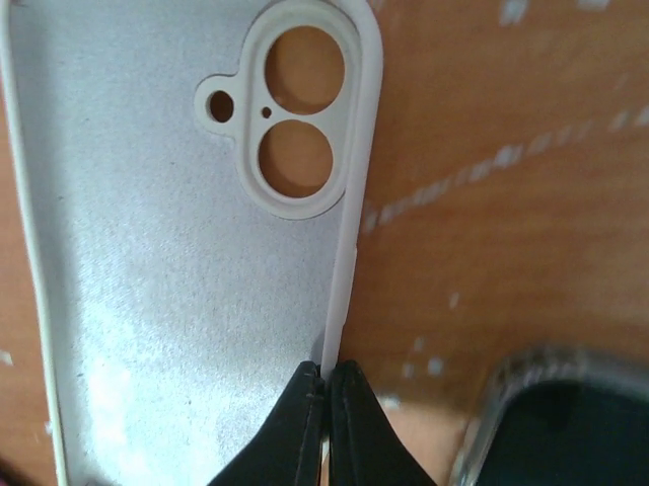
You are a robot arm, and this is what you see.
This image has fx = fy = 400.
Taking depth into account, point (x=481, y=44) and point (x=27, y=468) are 207 mm apart.
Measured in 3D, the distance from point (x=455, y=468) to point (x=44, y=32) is 143 mm.
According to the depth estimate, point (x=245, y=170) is 86 mm from the camera.
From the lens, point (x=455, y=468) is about 97 mm away.
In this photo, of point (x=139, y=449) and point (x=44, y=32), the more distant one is point (x=139, y=449).
